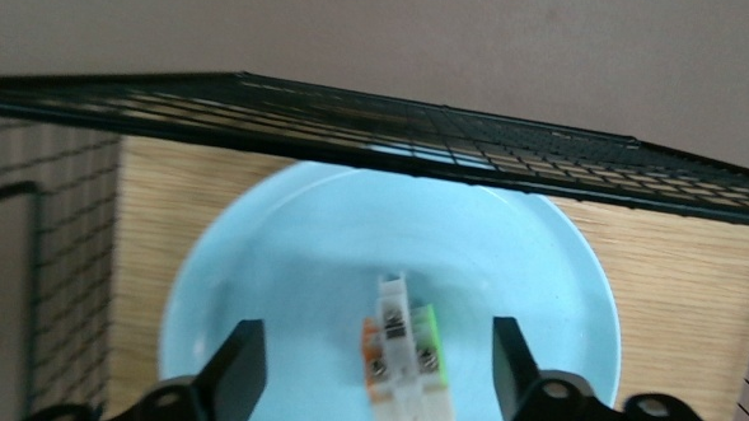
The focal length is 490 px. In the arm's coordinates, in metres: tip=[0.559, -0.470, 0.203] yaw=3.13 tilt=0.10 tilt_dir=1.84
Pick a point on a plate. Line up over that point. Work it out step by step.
Plate: pixel (281, 262)
Going straight down, the gripper lands at: (383, 276)
Error right in the picture ≈ -0.041 m
Error up in the picture ≈ 0.010 m
Picture right, in the arm's axes = (cos(yaw), sin(yaw)) = (cos(3.13), sin(3.13)) = (-1.000, 0.012)
Picture up, in the arm's axes = (-sin(yaw), cos(yaw)) = (-0.012, -1.000)
Move = error right · picture right + error up · picture up = -0.041 · (-1.000, 0.012) + 0.010 · (-0.012, -1.000) = (0.041, -0.010) m
Goal = tip + move = (0.559, -0.470) + (0.041, -0.010) = (0.600, -0.480) m
Length of the move = √(0.041² + (-0.010)²) = 0.042 m
Already lined up (within 0.02 m)? 0.042 ≥ 0.02, so no
